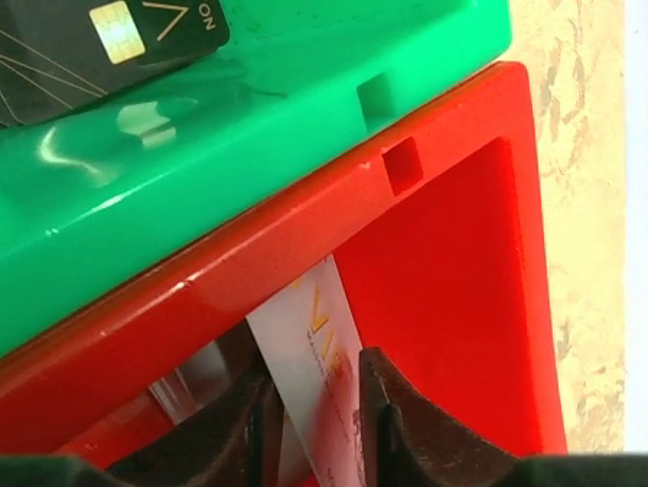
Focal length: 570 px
Input: To center the gripper on the black card @ (71, 22), go left or right?
Output: From what I can see, left.
Input: How far in front of the tool tip does the black card @ (71, 22) sit along the approach axis, ignoring sideways offset?
Output: Estimated 3.3 centimetres.
